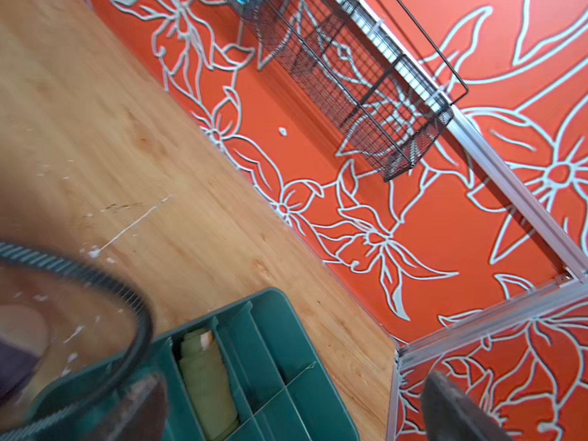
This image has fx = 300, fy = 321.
Let me know the depth of the spot at pixel [371, 203]. Reply in plain English. The estimated depth of the spot at pixel [371, 203] from the camera is 64.1 centimetres.
Give me the depth of the spot at pixel [419, 436]. Reply in plain English. Measured from the camera, the spot at pixel [419, 436] is 57.7 centimetres away.
Under 40 centimetres from the camera, the spot at pixel [277, 261]? Reply YES or NO. NO
Camera-to-spot at pixel [39, 72] range? Reply in plain English. The spot at pixel [39, 72] appears at a camera distance of 49.5 centimetres.
I want the one farther from the camera, the spot at pixel [14, 70] or the spot at pixel [249, 127]. Reply in plain English. Of the spot at pixel [14, 70] and the spot at pixel [249, 127], the more remote from the camera is the spot at pixel [249, 127].
Checking: how far is the spot at pixel [16, 405] from my camera right now? Reply in plain English. Relative to the camera, the spot at pixel [16, 405] sits at a depth of 27.6 centimetres.
